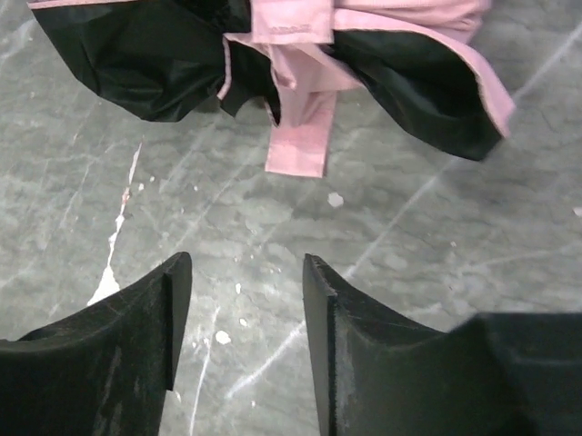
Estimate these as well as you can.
If you measured straight from the umbrella @ (142, 55) to the point at (158, 289) with a ruler, what would you get? In centimetres, please. No need to be exact.
About 11cm
What's the camera's distance to the umbrella @ (142, 55)? In centimetres, please. No need to be exact.
About 16cm
If I'm looking through this camera, how far away is the point at (309, 138)? In centimetres, please. No need to be exact.
About 19cm
Looking at this photo, what's the depth of the point at (158, 289)? In centimetres, please. No need to be exact.
About 11cm
what depth is the point at (228, 36) at
In centimetres, please. No need to be exact.
About 16cm
If I'm looking through this camera, how far away is the point at (104, 397)? In centimetres, please. No need to be exact.
About 7cm
